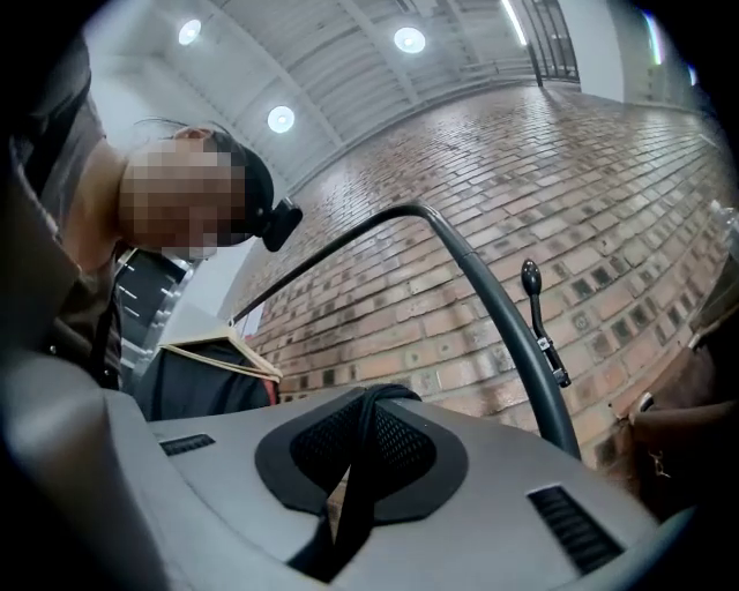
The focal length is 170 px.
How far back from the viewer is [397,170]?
1015mm

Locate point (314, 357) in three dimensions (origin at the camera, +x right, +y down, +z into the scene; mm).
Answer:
(-183, 209, 544)

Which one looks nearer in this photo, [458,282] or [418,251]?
[458,282]

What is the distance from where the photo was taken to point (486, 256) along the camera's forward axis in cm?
40.3

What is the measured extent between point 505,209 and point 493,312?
517mm

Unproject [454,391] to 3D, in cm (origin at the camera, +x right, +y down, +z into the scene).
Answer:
(16.5, 19.2, 29.8)

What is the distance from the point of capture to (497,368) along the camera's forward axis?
0.907 ft

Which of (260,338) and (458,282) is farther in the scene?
(260,338)

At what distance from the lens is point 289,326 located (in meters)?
0.715

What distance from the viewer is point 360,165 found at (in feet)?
5.286

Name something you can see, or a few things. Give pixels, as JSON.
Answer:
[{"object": "wooden hanger", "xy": [219, 345]}, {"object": "knobbed peg", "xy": [536, 301]}]

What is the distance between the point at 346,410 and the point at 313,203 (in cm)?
198.7

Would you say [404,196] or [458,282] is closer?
[458,282]

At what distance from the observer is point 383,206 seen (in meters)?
0.824

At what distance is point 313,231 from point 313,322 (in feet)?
2.601

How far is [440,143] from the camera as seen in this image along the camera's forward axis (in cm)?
95.8

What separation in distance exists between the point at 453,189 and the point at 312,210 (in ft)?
4.361

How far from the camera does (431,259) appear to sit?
0.497 m
